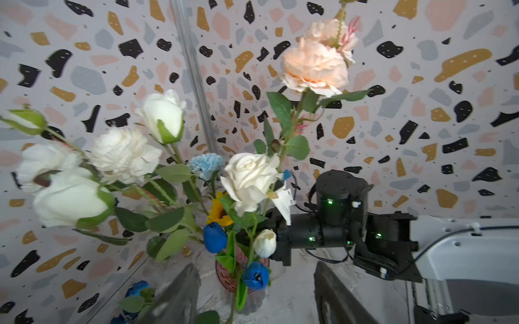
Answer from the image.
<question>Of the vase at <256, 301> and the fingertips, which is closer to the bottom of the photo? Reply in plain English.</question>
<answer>The vase at <256, 301> is nearer the bottom of the photo than the fingertips.</answer>
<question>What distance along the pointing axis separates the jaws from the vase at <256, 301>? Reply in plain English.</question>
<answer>The vase at <256, 301> lies ahead of the gripper tips, along the gripper axis, by 193 millimeters.</answer>
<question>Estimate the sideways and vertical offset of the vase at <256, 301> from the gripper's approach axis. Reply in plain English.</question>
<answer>The sideways and vertical offset from the gripper's axis to the vase at <256, 301> is 2 millimeters right and 382 millimeters down.</answer>
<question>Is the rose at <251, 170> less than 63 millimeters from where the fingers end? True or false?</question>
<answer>False</answer>
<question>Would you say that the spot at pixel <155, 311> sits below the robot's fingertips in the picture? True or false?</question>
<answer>True.</answer>
